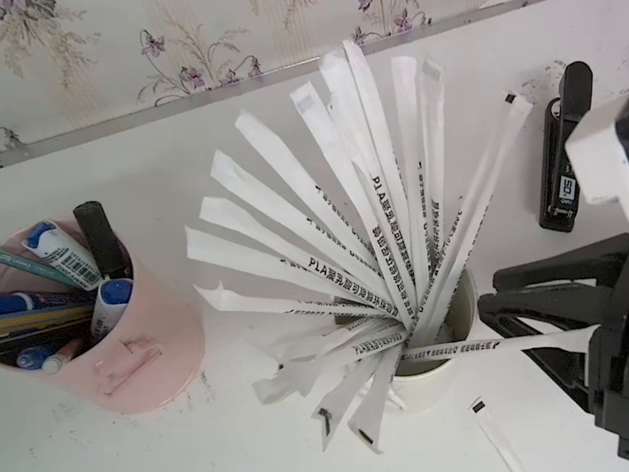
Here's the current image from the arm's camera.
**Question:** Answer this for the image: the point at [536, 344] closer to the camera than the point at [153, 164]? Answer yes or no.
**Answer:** yes

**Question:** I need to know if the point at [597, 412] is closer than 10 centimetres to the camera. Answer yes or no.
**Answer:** no

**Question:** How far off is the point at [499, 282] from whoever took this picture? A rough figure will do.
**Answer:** 26 centimetres

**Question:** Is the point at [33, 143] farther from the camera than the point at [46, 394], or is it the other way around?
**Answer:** the point at [33, 143]

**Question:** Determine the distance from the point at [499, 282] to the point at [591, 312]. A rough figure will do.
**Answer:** 7 centimetres

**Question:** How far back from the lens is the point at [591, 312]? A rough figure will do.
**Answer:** 19 centimetres

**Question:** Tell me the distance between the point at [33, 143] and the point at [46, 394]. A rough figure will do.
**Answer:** 26 centimetres

